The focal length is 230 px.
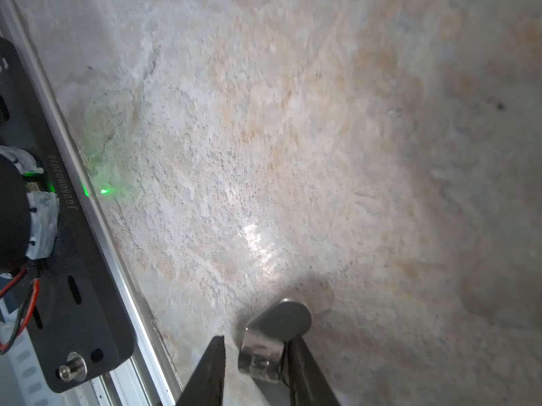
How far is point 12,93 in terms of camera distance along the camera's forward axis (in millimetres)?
132

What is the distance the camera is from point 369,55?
89mm

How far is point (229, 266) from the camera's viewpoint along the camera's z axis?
0.344ft

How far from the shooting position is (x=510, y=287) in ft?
0.254

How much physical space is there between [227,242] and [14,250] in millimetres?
114

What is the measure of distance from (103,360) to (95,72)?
150 millimetres

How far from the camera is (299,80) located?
9.6cm

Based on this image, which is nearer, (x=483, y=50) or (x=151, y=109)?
(x=483, y=50)

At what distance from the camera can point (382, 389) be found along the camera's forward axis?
8.7 cm

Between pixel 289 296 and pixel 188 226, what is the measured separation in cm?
5.8

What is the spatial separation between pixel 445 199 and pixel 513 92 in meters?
0.035

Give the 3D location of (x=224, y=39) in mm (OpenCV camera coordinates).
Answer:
(-21, -68, 105)

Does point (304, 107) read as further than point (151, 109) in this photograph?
No

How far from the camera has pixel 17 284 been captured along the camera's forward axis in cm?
12.8

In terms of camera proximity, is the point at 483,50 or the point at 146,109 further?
the point at 146,109

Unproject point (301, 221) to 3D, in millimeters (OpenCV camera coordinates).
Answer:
(12, 8, 96)

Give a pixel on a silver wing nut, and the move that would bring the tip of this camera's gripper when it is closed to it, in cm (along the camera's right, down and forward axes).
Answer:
(276, 321), offset (0.9, -1.2, -0.3)

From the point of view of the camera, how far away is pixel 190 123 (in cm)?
11.0
